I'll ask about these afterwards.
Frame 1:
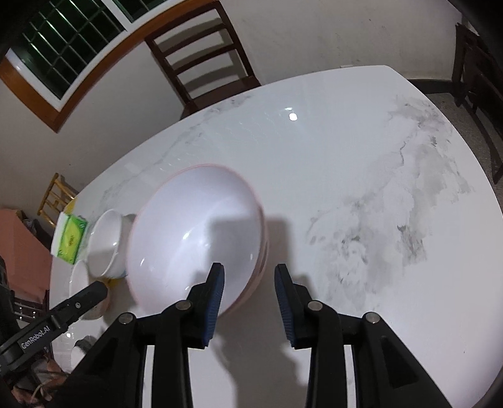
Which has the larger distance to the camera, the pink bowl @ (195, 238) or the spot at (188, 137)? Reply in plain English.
Looks like the spot at (188, 137).
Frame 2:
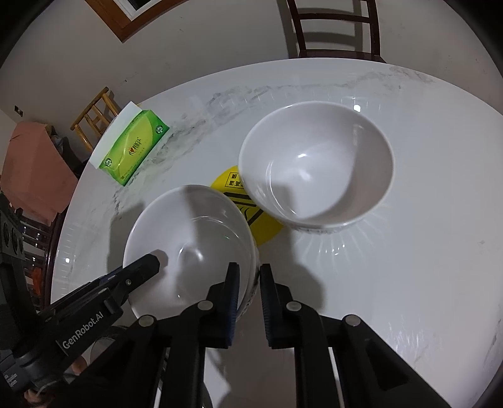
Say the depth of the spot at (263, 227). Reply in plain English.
Close to 0.181 meters.
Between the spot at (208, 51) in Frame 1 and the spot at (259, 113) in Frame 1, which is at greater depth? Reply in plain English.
The spot at (208, 51) in Frame 1 is farther.
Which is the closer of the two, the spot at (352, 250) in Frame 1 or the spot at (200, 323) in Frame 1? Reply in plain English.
Closer: the spot at (200, 323) in Frame 1
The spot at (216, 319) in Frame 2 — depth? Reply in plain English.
Close to 0.072 meters.
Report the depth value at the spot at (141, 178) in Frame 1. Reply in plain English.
It's about 0.370 meters away.
